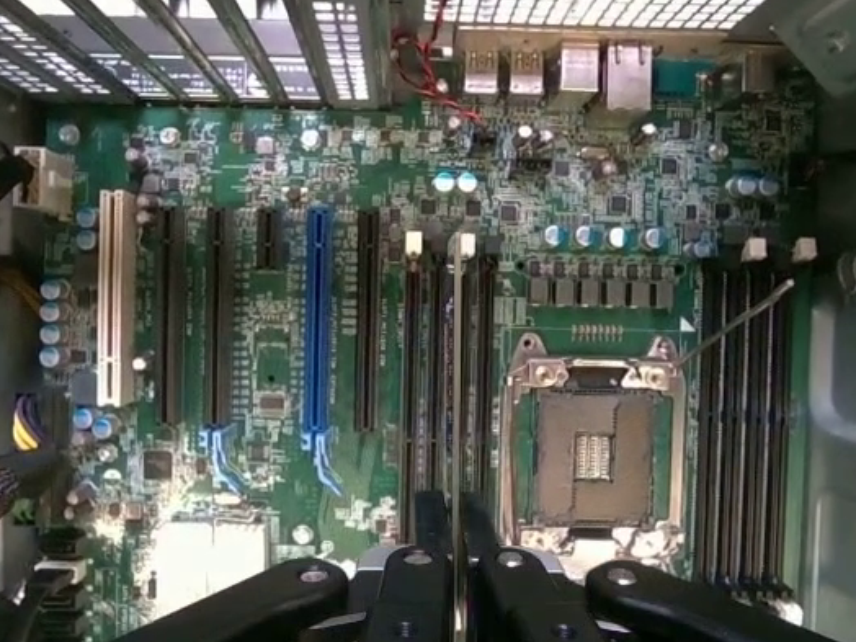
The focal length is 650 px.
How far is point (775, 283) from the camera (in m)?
0.265
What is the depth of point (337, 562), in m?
0.270
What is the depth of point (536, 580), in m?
0.101
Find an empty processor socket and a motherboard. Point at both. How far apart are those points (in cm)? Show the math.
Empty processor socket: pixel (593, 448), depth ≈ 26.8 cm
Motherboard: pixel (257, 392), depth ≈ 26.9 cm
Gap in the image plane ≈ 14.2 cm
Depth gap = 26.9 - 26.8 = 0.1 cm
Distance = √(gap in the image plane² + depth gap²) = √(14.2² + 0.1²) = 14.2 cm
